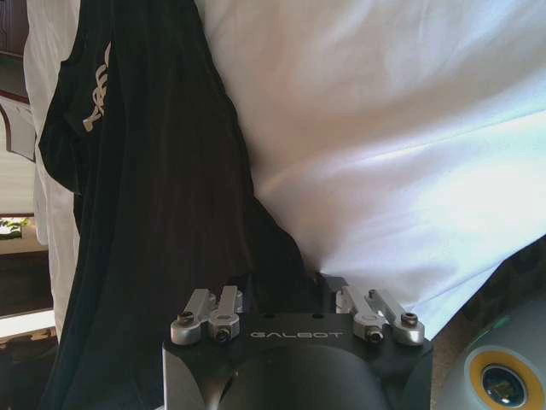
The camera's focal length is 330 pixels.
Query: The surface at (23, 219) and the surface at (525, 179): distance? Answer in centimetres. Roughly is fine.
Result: 533
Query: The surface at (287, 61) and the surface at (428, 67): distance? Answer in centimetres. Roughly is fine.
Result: 9
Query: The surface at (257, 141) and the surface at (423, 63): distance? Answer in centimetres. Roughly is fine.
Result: 12
